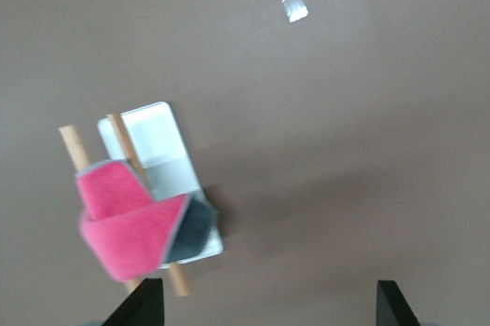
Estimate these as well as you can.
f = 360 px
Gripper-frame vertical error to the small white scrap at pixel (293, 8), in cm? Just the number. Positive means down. -22.4
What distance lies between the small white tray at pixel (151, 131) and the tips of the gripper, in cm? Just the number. 41.3
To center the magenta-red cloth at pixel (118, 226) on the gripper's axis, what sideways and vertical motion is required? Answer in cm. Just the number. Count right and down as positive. -18.7, 4.4
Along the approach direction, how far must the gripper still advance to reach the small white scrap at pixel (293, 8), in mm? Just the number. 342
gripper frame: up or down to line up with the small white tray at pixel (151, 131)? up
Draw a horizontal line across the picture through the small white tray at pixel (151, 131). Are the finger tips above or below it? below
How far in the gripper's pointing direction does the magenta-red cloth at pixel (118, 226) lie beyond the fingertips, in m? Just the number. 0.235
